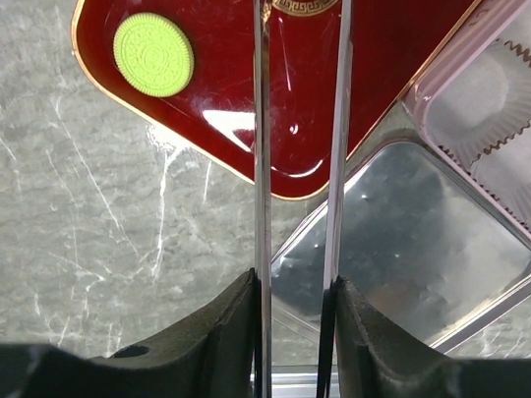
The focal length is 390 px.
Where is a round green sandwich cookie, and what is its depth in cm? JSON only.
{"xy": [153, 56], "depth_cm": 21.8}
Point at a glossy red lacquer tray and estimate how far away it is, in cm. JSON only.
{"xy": [400, 32], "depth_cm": 21.8}
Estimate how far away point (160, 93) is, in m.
0.230
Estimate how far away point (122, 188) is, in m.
0.277
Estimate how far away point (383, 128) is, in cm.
25.2
